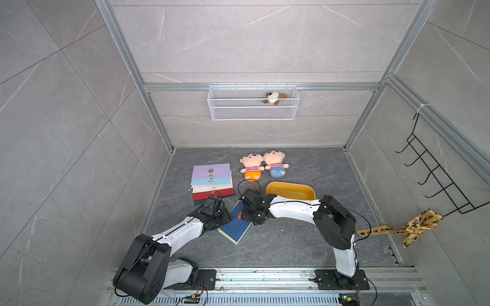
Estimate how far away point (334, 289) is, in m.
0.727
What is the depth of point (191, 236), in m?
0.572
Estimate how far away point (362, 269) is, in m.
0.771
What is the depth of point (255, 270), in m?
0.779
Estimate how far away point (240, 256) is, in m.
0.809
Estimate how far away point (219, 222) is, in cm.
77.9
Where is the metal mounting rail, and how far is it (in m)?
(238, 281), 0.759 m
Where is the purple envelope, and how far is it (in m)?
(215, 170), 1.104 m
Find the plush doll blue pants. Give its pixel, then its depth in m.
(274, 159), 1.067 m
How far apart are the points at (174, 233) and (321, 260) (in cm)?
63.2
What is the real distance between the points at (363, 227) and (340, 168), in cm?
36.0
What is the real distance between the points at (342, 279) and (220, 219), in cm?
49.8
